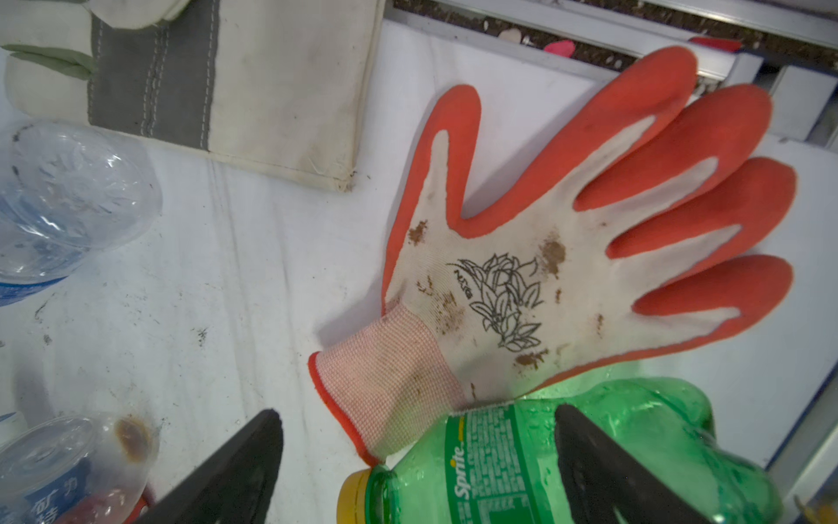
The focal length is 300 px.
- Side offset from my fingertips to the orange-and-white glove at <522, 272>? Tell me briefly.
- For the orange-and-white glove at <522, 272>: 1.9 inches right.
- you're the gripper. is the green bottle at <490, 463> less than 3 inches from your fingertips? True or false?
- True.
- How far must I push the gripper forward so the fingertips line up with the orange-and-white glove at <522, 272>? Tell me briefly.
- 1.8 inches.
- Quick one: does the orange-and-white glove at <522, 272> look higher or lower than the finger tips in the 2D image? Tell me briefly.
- The orange-and-white glove at <522, 272> is higher in the 2D image.
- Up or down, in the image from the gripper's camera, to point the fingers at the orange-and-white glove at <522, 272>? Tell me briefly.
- Shift up.
